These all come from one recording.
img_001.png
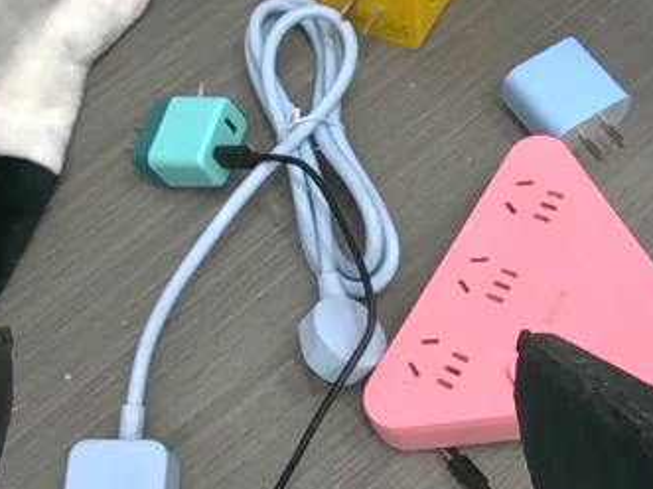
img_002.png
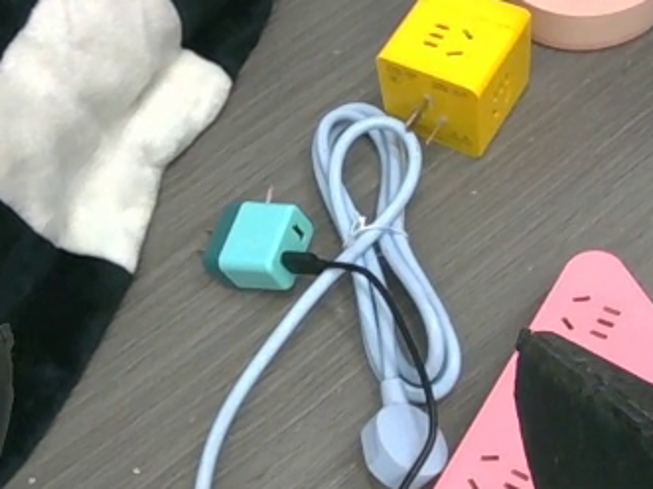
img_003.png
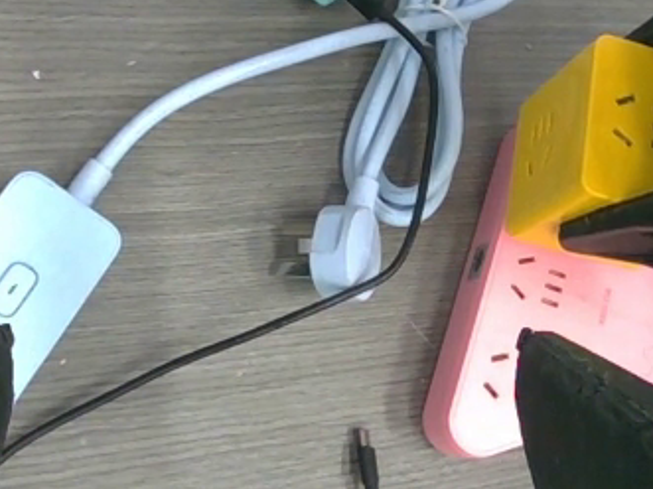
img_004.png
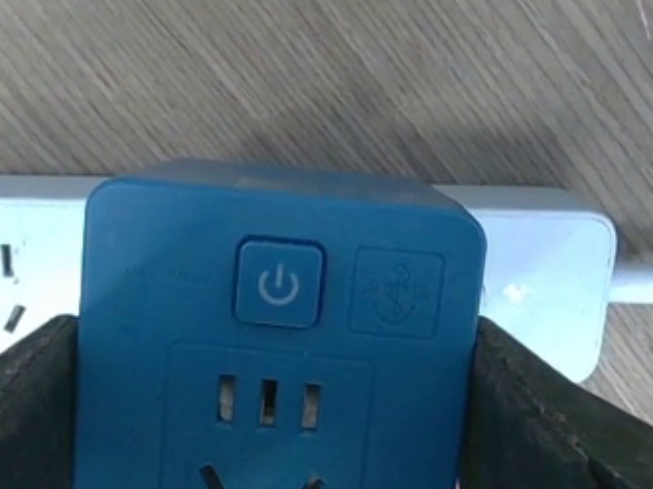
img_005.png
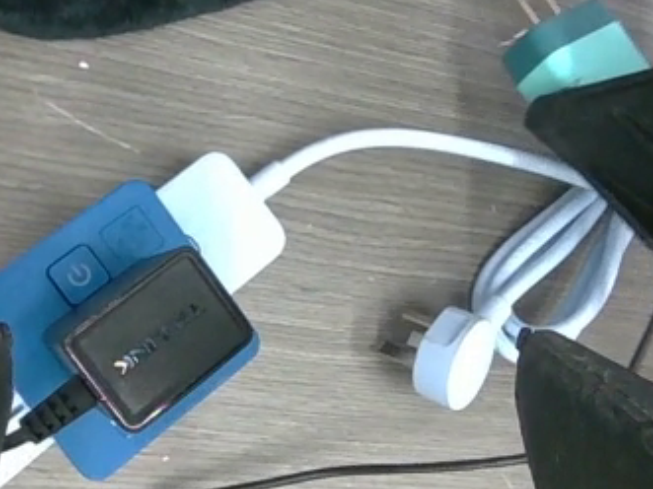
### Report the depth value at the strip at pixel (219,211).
29.2 centimeters

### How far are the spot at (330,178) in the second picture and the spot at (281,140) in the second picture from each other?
6.8 centimeters

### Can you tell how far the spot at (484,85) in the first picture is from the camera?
43.7 centimeters

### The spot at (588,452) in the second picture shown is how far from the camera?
11.6 centimeters

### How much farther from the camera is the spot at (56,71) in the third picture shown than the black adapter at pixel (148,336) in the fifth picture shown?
14.4 centimeters

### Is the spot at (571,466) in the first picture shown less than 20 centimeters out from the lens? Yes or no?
Yes

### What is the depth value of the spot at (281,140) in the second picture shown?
49.7 centimeters

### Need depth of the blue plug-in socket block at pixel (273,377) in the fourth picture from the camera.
12.4 centimeters

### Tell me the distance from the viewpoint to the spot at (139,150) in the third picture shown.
32.6 centimeters

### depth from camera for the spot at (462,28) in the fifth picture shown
37.0 centimeters

